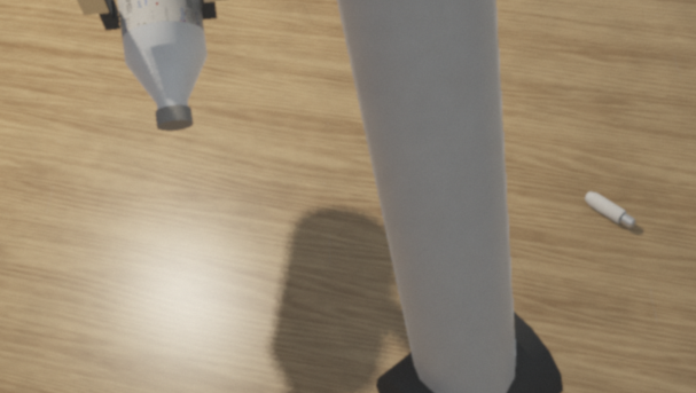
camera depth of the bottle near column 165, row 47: 76.4 cm
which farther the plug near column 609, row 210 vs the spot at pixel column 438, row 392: the plug near column 609, row 210
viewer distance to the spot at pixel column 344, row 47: 112.0 cm
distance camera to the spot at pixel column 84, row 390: 87.9 cm
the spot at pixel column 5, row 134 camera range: 108.9 cm
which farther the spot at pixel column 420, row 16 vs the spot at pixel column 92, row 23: the spot at pixel column 92, row 23
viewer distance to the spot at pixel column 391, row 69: 42.0 cm
